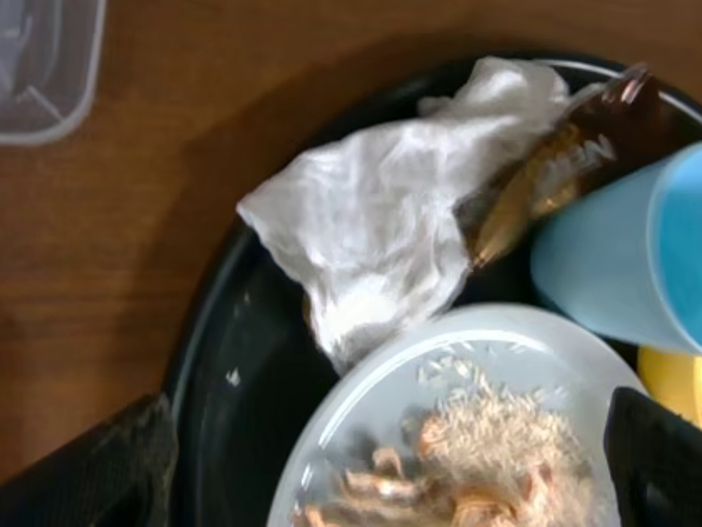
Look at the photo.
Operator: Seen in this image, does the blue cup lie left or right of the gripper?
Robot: right
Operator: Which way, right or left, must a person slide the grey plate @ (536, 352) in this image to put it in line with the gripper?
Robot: left
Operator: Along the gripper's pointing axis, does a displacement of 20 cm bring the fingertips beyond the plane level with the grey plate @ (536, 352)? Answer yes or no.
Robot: yes
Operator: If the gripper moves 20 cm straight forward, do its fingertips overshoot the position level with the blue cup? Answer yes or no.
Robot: yes
